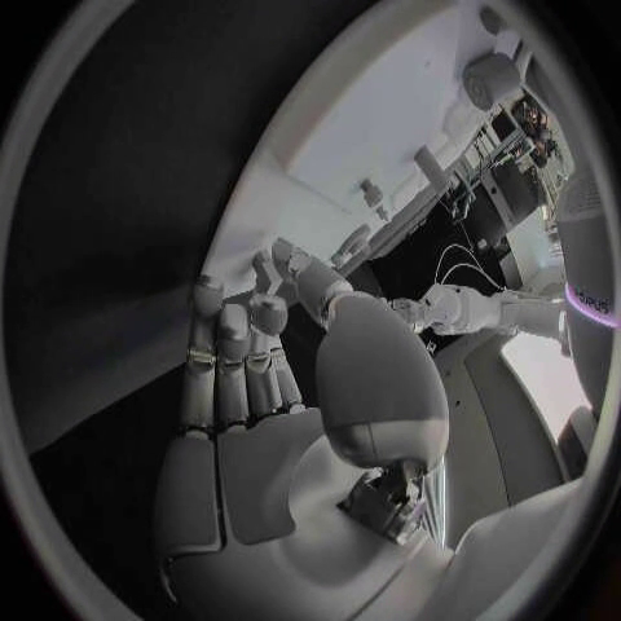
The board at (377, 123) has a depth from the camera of 6 cm.
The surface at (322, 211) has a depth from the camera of 14 cm.
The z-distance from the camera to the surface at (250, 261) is 13 cm.
